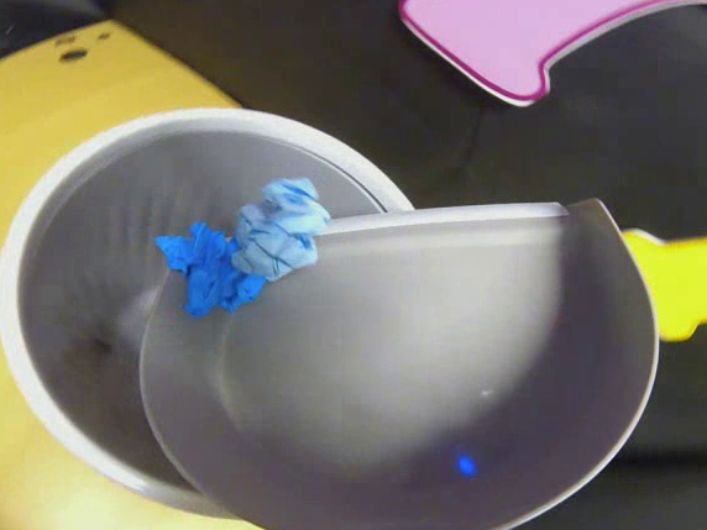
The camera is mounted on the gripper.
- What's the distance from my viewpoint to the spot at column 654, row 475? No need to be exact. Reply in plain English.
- Close to 28 centimetres.
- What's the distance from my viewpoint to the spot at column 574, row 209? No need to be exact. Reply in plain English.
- Close to 16 centimetres.
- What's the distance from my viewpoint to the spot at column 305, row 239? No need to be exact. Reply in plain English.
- Close to 17 centimetres.
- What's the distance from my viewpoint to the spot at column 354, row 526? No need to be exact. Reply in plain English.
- Close to 9 centimetres.
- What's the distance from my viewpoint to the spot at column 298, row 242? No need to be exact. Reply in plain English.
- Close to 17 centimetres.
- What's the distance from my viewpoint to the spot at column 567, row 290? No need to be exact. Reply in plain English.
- Close to 14 centimetres.
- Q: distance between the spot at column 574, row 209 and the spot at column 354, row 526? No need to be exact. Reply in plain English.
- Somewhere around 17 centimetres.
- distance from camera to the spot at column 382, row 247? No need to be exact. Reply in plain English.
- Looks like 16 centimetres.
